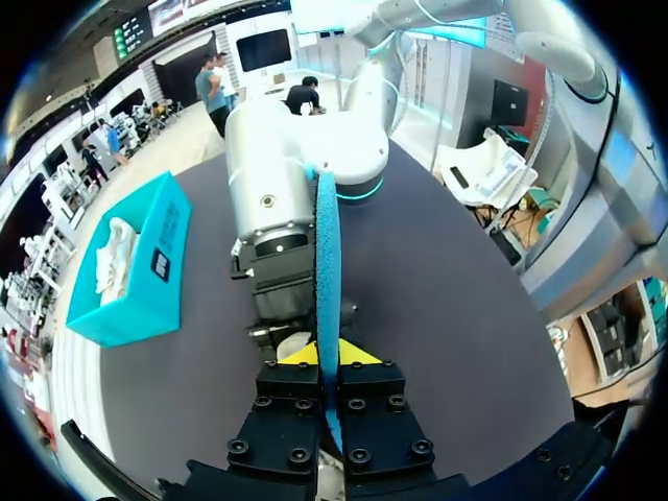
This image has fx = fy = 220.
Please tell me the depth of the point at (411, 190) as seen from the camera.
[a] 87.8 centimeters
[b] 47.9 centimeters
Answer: [b] 47.9 centimeters
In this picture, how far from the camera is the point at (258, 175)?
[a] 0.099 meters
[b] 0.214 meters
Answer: [b] 0.214 meters
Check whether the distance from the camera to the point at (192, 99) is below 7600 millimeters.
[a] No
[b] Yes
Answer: [b] Yes
